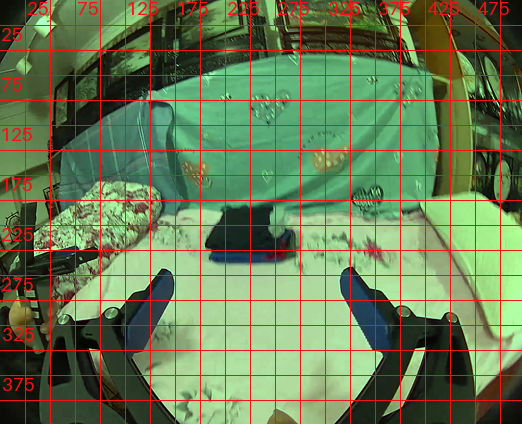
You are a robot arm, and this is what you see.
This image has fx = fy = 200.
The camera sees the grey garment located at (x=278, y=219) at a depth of 21.8 in.
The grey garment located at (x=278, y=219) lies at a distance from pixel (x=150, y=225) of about 25.0 in.
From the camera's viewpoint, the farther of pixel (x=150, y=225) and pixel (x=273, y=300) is pixel (x=150, y=225).
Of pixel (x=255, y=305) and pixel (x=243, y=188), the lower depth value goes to pixel (x=255, y=305).
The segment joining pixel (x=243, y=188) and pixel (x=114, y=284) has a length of 25.0 in.
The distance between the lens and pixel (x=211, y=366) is 11.1 in.
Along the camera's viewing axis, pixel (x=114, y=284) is 20.0 in out.
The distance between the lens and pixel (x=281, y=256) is 22.1 in.
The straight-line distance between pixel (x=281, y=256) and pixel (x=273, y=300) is 5.9 in.
